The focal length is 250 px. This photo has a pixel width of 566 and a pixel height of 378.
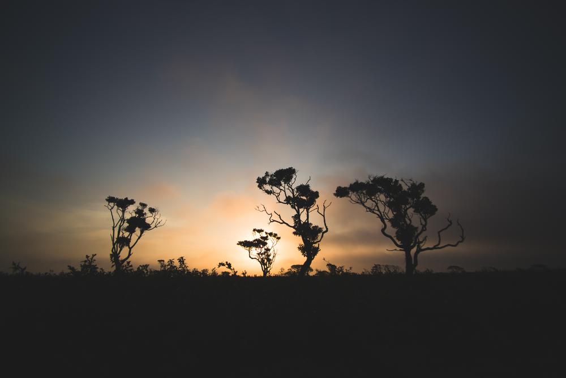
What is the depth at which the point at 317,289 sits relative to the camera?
1009cm

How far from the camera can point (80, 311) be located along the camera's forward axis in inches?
232

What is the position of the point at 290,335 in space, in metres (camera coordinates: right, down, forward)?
(0.17, 3.46, 5.86)

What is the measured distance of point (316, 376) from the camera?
182 inches

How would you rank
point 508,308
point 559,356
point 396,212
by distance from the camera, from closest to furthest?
point 559,356 < point 508,308 < point 396,212

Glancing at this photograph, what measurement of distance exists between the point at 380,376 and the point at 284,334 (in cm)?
216

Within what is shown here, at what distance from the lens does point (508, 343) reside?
224 inches

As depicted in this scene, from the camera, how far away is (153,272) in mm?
9898

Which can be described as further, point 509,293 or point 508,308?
point 509,293

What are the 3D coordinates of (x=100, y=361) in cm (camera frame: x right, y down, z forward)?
(-334, 315, 455)

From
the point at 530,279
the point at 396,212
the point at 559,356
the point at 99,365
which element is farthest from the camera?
the point at 396,212

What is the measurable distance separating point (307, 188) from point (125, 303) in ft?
88.2

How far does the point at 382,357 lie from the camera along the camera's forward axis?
17.1 ft

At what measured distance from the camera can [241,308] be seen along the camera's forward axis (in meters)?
6.96

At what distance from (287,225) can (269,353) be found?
2737 cm

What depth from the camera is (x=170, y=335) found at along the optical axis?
531cm

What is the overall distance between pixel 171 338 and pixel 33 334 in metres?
2.63

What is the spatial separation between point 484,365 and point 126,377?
22.4 ft

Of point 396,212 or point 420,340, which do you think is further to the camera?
point 396,212

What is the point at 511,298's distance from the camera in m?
8.38

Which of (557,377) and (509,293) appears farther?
(509,293)

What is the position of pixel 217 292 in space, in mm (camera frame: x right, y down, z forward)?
(-2164, 3429, 8219)

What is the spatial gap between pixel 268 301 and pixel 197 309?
7.26 ft
